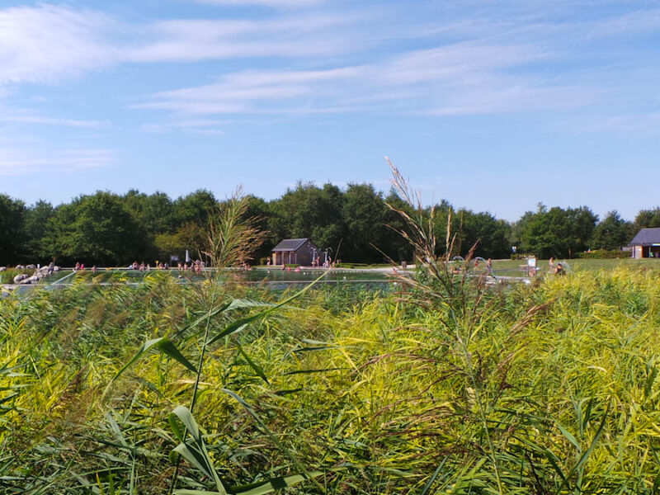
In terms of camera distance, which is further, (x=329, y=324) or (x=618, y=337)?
(x=329, y=324)

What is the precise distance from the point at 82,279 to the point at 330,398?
680 cm

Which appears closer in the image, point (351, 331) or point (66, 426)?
point (66, 426)

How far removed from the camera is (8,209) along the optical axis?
178 ft

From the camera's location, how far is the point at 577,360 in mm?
3467

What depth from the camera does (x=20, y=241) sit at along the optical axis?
5512 cm

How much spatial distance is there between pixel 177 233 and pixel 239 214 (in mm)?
55278

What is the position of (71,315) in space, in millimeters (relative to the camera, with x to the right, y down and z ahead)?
(-2758, 726, 6152)

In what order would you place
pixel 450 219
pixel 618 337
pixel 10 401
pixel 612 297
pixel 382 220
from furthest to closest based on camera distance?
pixel 382 220
pixel 612 297
pixel 618 337
pixel 10 401
pixel 450 219

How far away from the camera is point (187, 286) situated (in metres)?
7.11

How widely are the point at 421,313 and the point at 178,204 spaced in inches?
2491

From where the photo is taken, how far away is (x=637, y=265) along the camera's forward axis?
1681 cm

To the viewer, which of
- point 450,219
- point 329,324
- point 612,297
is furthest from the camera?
point 612,297

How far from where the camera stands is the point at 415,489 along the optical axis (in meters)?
2.27

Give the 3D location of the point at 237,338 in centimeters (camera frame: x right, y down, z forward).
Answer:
(-78, 77, 488)

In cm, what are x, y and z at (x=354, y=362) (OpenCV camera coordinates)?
(15, 70, 353)

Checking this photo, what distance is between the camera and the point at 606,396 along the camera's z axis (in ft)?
10.2

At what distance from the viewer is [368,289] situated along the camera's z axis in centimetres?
949

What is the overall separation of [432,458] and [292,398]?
2.78ft

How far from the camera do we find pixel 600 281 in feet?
32.5

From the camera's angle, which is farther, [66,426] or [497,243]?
[497,243]

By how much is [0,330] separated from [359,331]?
136 inches

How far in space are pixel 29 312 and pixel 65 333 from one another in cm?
136
